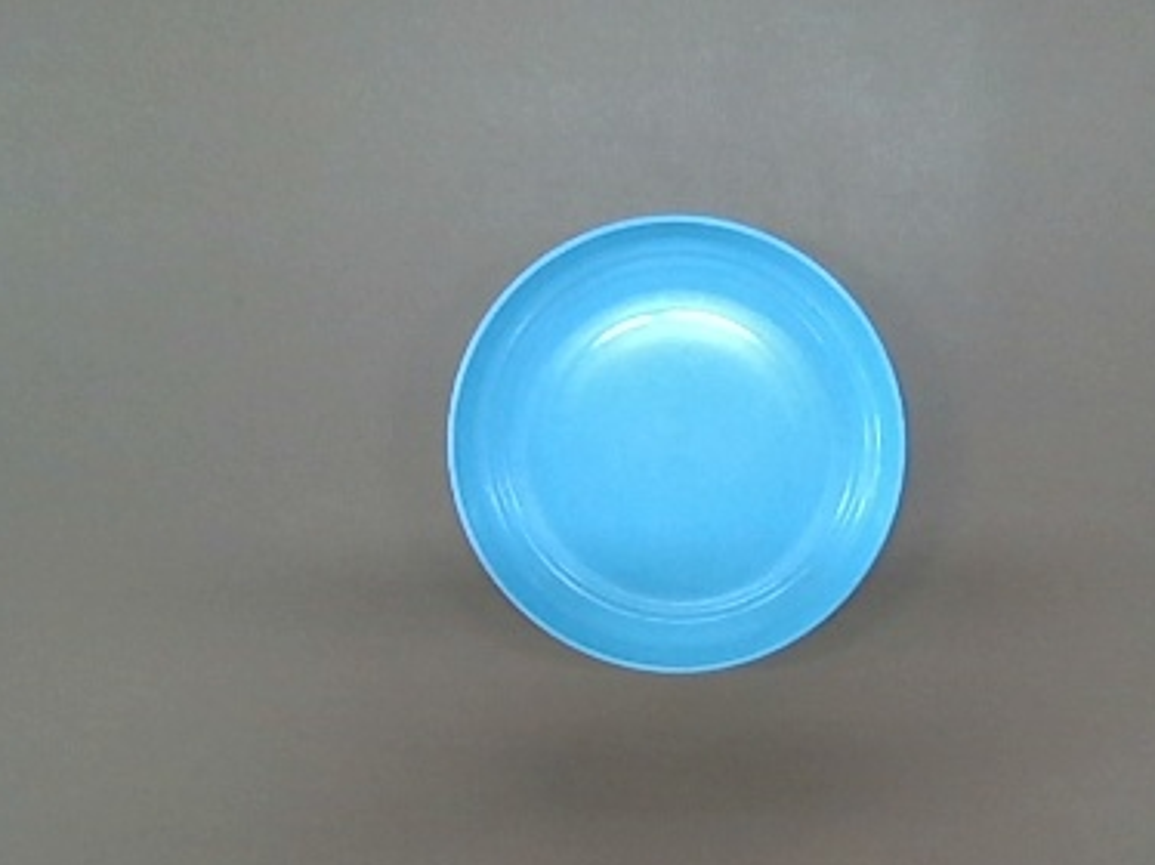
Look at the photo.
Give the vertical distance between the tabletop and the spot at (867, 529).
20 mm

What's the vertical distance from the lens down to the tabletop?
543 mm

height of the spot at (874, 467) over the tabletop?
17 mm

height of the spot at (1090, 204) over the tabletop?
0 mm

